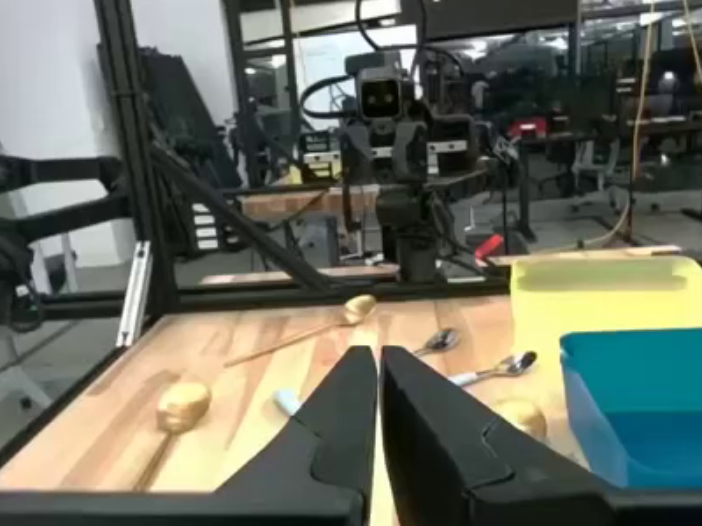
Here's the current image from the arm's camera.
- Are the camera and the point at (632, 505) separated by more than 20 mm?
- yes
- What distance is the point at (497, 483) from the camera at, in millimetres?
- 61 mm from the camera.
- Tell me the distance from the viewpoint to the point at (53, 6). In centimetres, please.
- Maybe 320.6 cm.
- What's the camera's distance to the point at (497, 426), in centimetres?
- About 7.3 cm.
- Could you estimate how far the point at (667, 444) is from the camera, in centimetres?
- Roughly 41.6 cm.
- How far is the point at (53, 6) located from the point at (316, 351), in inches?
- My estimate is 135.7 in.
